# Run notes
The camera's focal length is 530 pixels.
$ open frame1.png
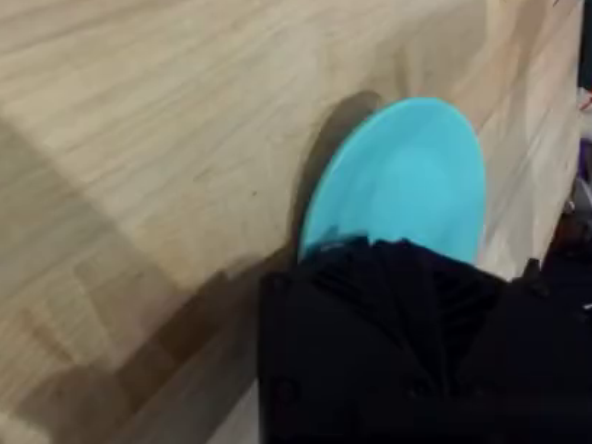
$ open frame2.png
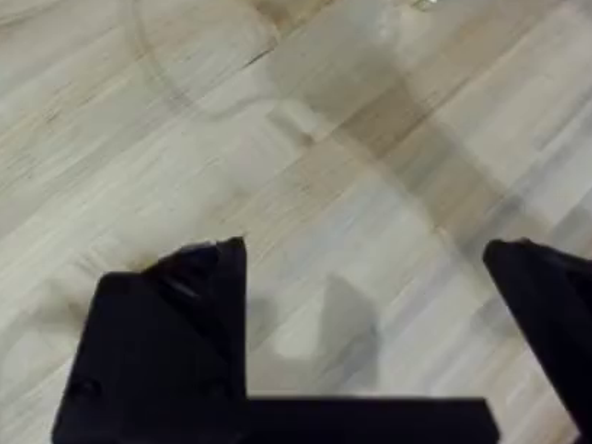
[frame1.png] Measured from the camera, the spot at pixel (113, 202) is 11.9 centimetres away.
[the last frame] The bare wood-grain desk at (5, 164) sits 38.1 centimetres from the camera.
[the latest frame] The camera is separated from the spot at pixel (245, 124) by 43.9 centimetres.
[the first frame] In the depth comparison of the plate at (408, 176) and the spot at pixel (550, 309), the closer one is the spot at pixel (550, 309).
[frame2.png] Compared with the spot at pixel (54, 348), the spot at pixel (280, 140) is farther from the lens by 8.2 centimetres.
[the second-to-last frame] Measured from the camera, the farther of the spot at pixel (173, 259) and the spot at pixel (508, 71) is the spot at pixel (508, 71).
